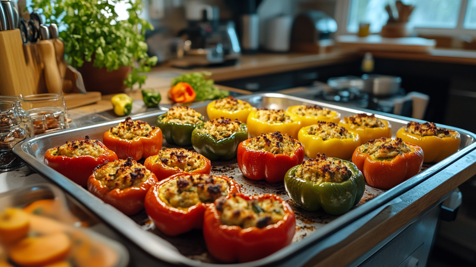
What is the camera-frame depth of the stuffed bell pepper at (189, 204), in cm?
50.5
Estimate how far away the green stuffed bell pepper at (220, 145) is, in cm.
68.3
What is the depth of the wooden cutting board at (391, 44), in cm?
176.7
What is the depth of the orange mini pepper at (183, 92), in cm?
90.8
